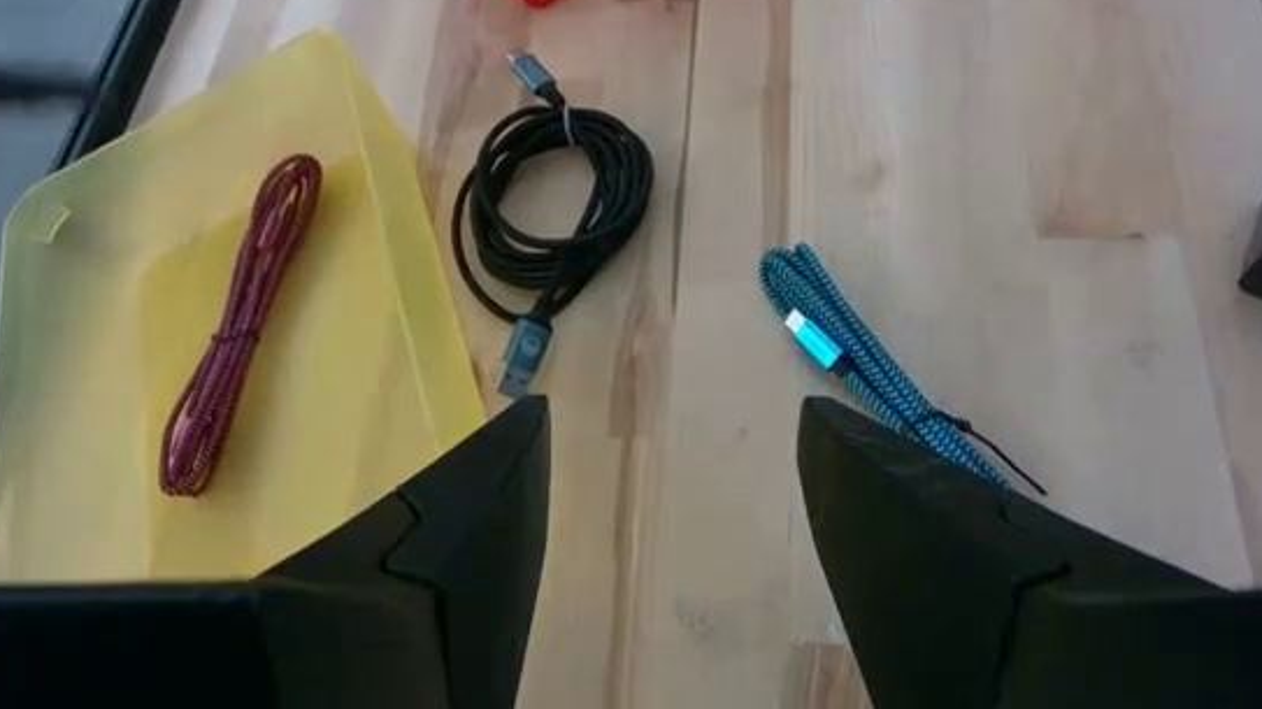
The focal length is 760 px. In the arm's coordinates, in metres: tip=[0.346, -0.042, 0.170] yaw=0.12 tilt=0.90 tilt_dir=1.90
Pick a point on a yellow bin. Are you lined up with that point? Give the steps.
Yellow bin: at (361, 405)
Going straight down, the gripper lands at: (769, 595)
Offset right in the picture: about -0.166 m
Offset up in the picture: about 0.084 m
Picture right, in the arm's axes = (cos(yaw), sin(yaw)) = (cos(0.12), sin(0.12)) = (0.993, 0.120)
Picture up, in the arm's axes = (-sin(yaw), cos(yaw)) = (-0.120, 0.993)
Move = offset right * picture right + offset up * picture up = -0.166 * (0.993, 0.120) + 0.084 * (-0.120, 0.993) = (-0.175, 0.063) m
New position = tip + move = (0.346, -0.042) + (-0.175, 0.063) = (0.171, 0.021) m
Distance to move = sqrt((-0.175)^2 + 0.063^2) = 0.186 m
Lined up (within 0.02 m)? 0.186 >= 0.02, so no
